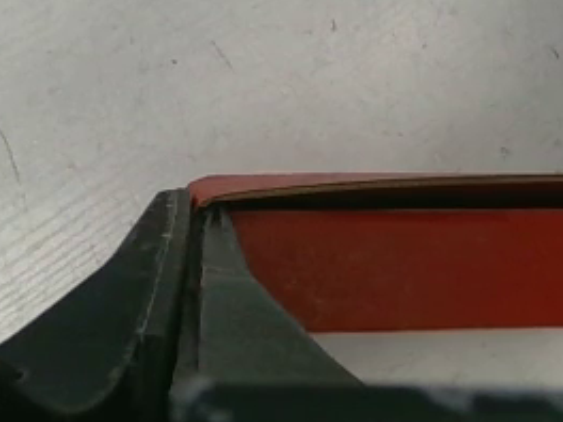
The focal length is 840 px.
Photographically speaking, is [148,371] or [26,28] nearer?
[148,371]

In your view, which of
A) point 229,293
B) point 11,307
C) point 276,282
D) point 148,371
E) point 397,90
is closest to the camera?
point 148,371

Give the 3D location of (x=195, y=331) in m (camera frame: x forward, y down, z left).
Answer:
(0.089, 0.012, 0.009)

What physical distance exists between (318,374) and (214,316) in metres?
0.02

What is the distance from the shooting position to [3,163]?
23.0cm

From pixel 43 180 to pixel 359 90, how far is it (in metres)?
0.10

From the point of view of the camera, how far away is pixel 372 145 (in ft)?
0.82

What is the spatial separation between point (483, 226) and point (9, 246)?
12.6cm

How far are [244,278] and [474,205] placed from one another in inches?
3.57

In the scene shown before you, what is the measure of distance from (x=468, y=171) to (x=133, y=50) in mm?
106

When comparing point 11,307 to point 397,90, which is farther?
point 397,90

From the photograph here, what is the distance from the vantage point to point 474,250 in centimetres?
17.8

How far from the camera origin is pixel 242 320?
0.301 feet

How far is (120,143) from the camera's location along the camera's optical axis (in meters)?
0.24

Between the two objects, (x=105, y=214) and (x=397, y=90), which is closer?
(x=105, y=214)

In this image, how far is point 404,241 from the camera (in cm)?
17.5

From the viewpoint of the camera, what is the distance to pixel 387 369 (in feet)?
0.79

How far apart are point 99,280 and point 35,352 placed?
2.3cm

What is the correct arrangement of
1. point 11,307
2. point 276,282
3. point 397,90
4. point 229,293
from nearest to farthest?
1. point 229,293
2. point 276,282
3. point 11,307
4. point 397,90

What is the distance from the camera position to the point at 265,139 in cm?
24.5

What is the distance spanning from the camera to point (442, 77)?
25.9 centimetres

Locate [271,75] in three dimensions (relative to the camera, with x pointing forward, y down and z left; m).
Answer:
(0.248, -0.041, 0.003)

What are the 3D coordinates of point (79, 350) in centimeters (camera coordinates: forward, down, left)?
(8.2, 1.3, 2.0)
